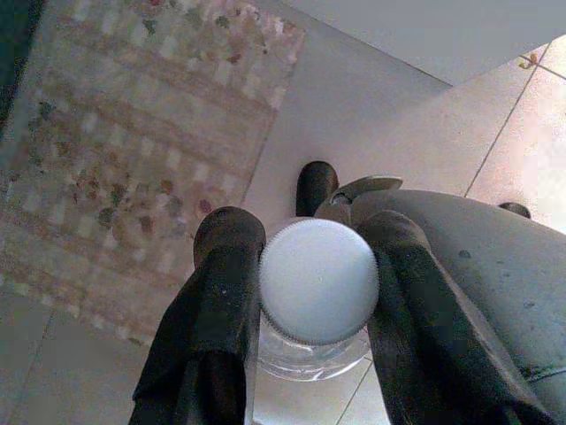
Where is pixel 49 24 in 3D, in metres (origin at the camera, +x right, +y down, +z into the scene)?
(-0.387, -0.308, 0.589)

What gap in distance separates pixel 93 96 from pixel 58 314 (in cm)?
40.5

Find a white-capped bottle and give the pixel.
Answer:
(318, 282)

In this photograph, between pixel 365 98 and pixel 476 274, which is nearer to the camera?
pixel 476 274

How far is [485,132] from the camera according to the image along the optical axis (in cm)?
59.6

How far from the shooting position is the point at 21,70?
0.602 metres

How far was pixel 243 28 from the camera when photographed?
0.578 meters

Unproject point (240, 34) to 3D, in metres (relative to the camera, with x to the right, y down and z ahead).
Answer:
(-0.073, -0.287, 0.580)

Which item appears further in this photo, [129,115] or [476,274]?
[129,115]

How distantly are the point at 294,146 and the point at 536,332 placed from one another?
1.765 feet

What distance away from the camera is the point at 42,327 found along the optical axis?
677 mm

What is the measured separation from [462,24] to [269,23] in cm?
29.9

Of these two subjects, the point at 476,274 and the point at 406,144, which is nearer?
the point at 476,274

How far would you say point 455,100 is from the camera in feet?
1.927

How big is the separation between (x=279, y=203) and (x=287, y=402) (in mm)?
386

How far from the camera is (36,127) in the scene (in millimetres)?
616

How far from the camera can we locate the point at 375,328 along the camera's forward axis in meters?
0.083

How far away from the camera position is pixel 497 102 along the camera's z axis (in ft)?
1.929
